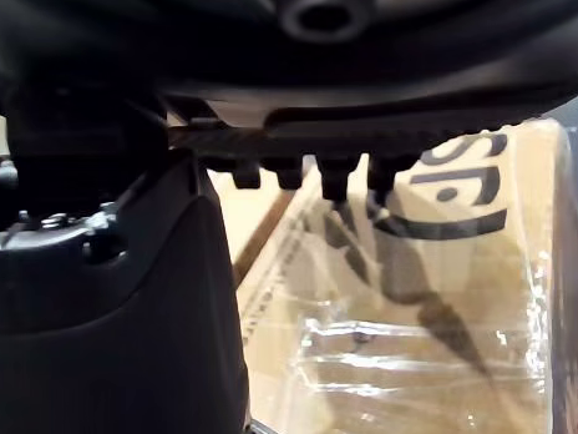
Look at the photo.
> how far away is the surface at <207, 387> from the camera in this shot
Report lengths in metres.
0.060 metres
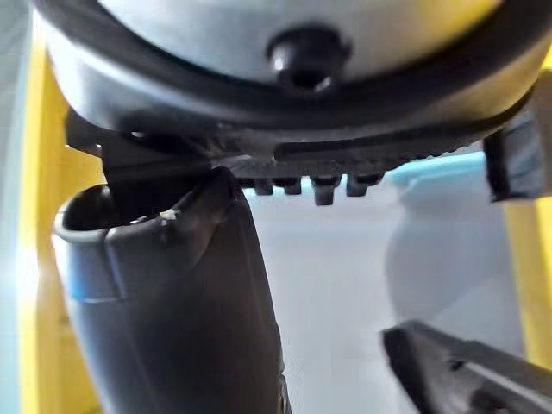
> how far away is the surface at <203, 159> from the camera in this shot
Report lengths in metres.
0.071 metres
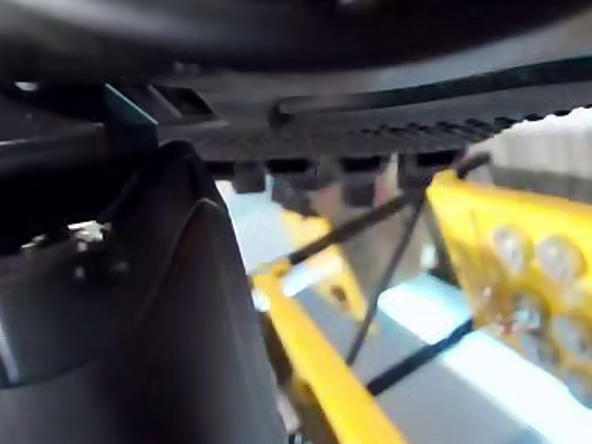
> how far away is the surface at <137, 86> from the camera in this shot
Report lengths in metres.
0.070 metres
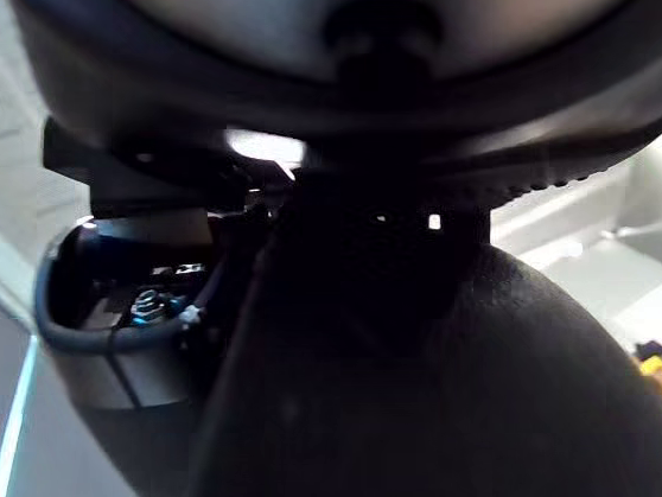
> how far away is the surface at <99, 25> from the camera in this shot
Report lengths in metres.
0.049 metres
